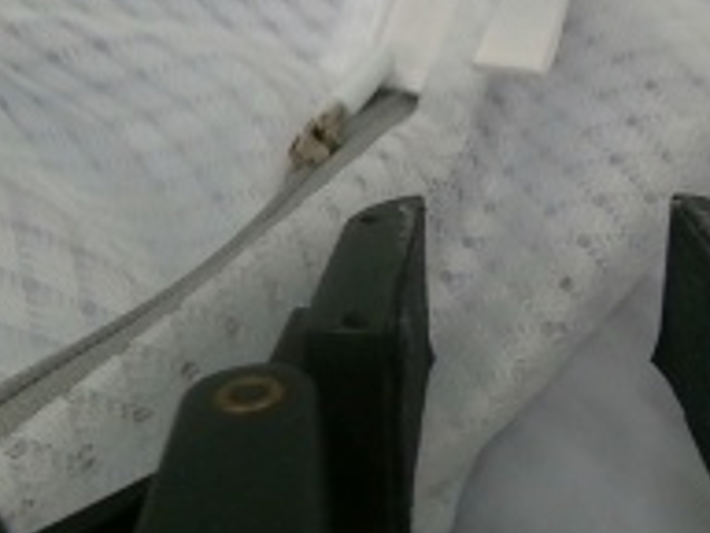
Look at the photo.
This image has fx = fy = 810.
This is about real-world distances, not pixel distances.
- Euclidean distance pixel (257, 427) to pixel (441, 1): 4.0 inches
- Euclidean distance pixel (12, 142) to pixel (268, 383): 4.8 inches
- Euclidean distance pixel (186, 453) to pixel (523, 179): 2.8 inches
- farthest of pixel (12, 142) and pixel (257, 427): Pixel (12, 142)
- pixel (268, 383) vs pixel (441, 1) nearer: Pixel (268, 383)
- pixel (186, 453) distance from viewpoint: 2.5 inches
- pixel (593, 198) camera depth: 4.3 inches
